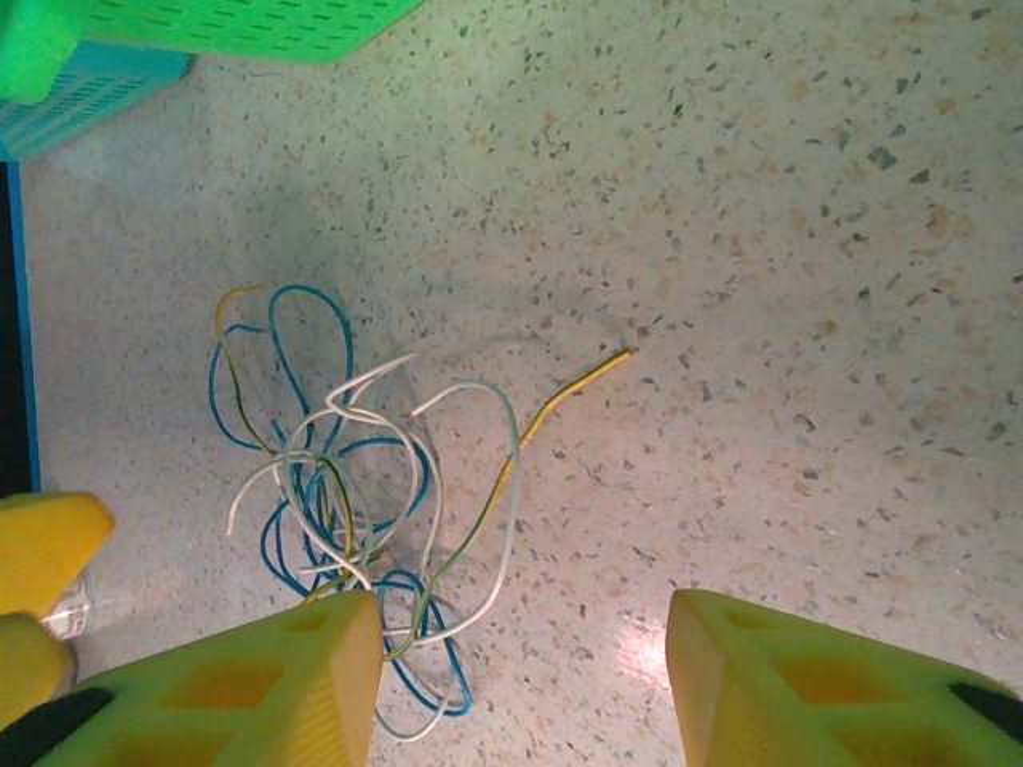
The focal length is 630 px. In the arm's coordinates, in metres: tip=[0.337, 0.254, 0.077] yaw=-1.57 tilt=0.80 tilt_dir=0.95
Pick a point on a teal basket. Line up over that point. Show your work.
Teal basket: pixel (104, 79)
Where the gripper would land: (705, 533)
Offset right in the picture ≈ -0.257 m
Offset up in the picture ≈ 0.170 m
Picture right, in the arm's axes = (cos(yaw), sin(yaw)) = (cos(-1.57), sin(-1.57)) = (0.001, -1.000)
Picture up, in the arm's axes = (-sin(yaw), cos(yaw)) = (1.000, 0.001)
Move = offset right · picture right + offset up · picture up = -0.257 · (0.001, -1.000) + 0.170 · (1.000, 0.001) = (0.170, 0.257) m
Target = tip + move = (0.337, 0.254) + (0.170, 0.257) = (0.507, 0.511) m
Length of the move = √(0.170² + 0.257²) = 0.308 m
Lined up to begin with (within 0.02 m)? 0.308 ≥ 0.02, so no
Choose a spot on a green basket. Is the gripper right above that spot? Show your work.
Green basket: pixel (40, 31)
Where the gripper would land: (705, 533)
Offset right in the picture ≈ -0.094 m
Offset up in the picture ≈ 0.107 m
Picture right, in the arm's axes = (cos(yaw), sin(yaw)) = (cos(-1.57), sin(-1.57)) = (0.001, -1.000)
Picture up, in the arm's axes = (-sin(yaw), cos(yaw)) = (1.000, 0.001)
Move = offset right · picture right + offset up · picture up = -0.094 · (0.001, -1.000) + 0.107 · (1.000, 0.001) = (0.107, 0.094) m
Target = tip + move = (0.337, 0.254) + (0.107, 0.094) = (0.444, 0.348) m
Length of the move = √(0.107² + 0.094²) = 0.142 m
Lined up (within 0.02 m)? 0.142 ≥ 0.02, so no
